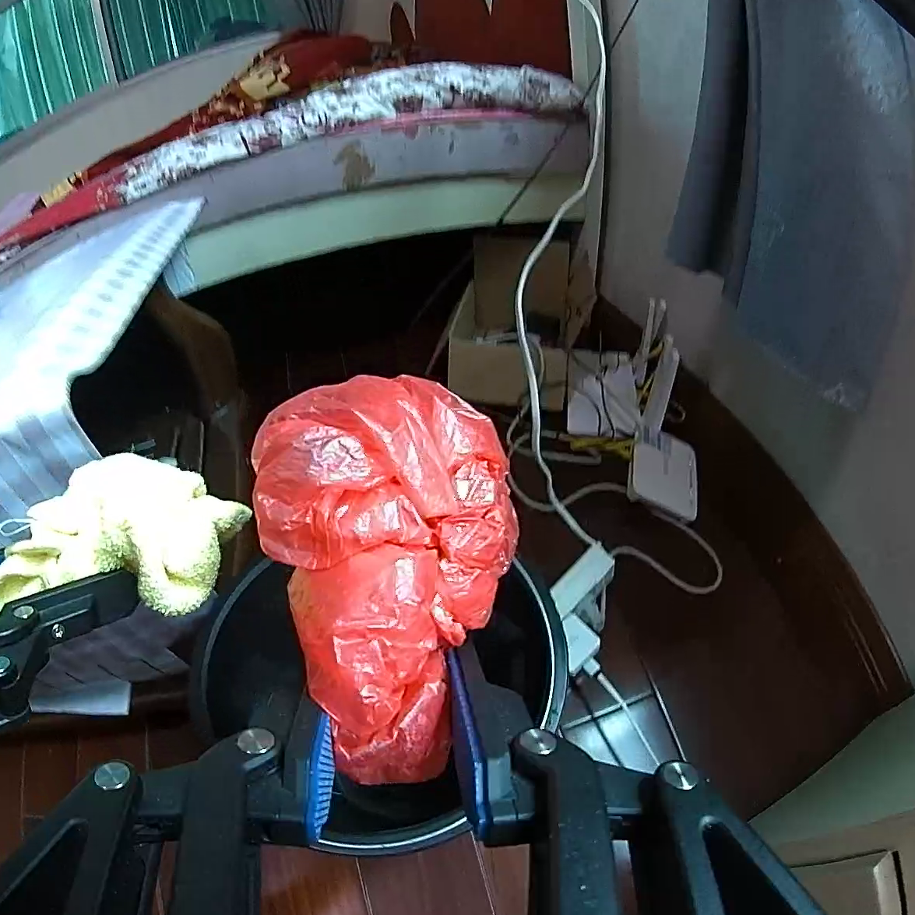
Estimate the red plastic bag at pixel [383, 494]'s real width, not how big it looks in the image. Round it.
about 5 cm
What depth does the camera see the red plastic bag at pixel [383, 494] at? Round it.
about 10 cm
